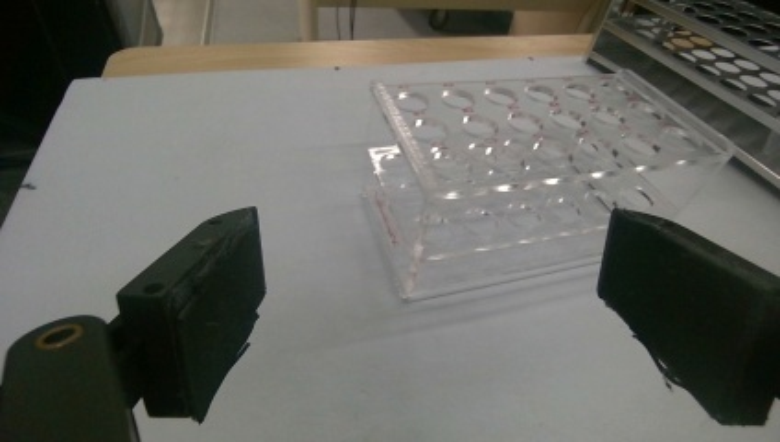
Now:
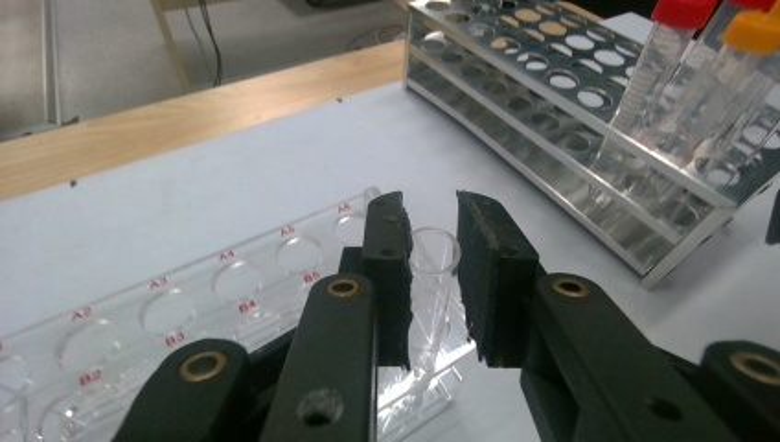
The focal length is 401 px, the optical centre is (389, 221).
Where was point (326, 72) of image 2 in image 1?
[508, 44]
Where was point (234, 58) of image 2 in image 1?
hidden
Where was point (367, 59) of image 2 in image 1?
[541, 42]
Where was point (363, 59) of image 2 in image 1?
[538, 42]
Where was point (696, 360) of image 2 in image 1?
out of view
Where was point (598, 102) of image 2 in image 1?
out of view
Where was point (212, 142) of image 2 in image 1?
[434, 65]
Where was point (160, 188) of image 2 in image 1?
[400, 83]
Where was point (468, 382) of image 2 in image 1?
hidden
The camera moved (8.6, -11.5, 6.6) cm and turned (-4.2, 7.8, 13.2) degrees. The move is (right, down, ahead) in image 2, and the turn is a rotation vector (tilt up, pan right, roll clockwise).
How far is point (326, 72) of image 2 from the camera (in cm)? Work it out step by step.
In image 1: (508, 44)
Lens distortion: small
Without the rotation = (508, 44) rotated by (4.2, -7.8, -13.2) degrees = (407, -4)
Shift in x = 407 - 326 = 81 px
Pixels from centre = 407 - 389 = 18 px
Depth = (focal length · move right - pixels from centre · move ahead) / shift = (401 · 8.6 - 18 · 6.6) / 81 = (3448.6 - 118.8) / 81 = 3329.8 / 81 = 41.1 cm
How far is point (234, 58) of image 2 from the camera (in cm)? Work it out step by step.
In image 1: hidden, so can't triangulate
Estimated depth ≈ 173.9 cm
